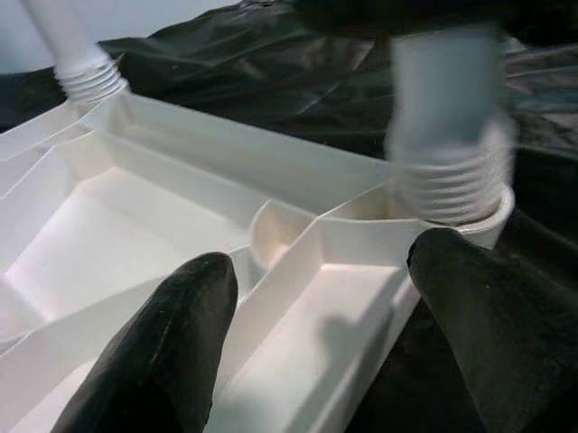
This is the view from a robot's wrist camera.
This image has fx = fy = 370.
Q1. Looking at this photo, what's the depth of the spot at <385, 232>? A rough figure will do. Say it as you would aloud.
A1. Sixteen centimetres.

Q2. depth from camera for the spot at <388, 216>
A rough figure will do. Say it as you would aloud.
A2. Eighteen centimetres.

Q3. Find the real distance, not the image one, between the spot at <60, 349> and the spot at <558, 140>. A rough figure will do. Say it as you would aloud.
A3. Thirty-one centimetres.

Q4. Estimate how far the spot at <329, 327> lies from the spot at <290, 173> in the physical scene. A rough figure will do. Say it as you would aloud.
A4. Ten centimetres.

